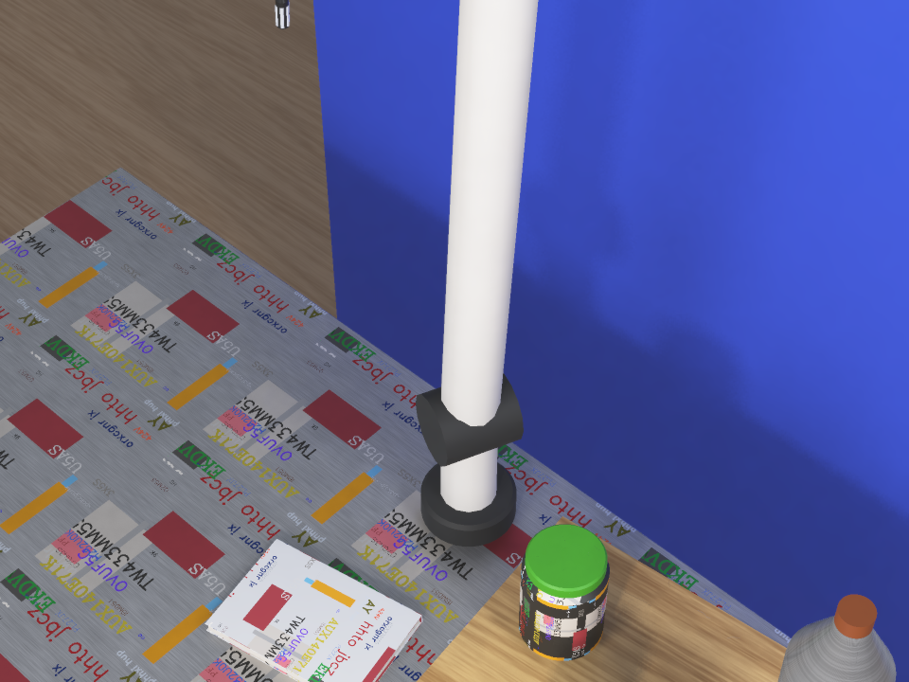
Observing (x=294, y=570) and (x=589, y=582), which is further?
(x=294, y=570)

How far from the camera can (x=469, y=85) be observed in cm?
127.8

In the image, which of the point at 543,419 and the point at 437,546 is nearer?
the point at 437,546

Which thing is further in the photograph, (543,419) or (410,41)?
(543,419)

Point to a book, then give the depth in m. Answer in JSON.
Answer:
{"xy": [312, 619], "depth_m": 1.653}

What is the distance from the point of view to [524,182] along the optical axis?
215.0cm

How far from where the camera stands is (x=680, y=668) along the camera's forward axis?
162.9 centimetres

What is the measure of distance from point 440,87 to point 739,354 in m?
0.507

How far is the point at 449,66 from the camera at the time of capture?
6.971 ft

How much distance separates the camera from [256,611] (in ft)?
5.446

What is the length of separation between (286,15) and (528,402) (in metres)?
0.806

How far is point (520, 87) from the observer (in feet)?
4.200

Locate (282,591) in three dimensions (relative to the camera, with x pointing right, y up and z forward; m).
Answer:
(-0.169, -0.246, 1.676)

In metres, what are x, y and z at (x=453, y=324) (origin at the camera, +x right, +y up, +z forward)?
(-0.001, 0.015, 1.505)

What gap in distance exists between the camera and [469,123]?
130.7cm

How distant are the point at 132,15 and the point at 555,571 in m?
2.210

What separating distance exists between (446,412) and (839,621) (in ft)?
1.480

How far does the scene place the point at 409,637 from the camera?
5.425ft
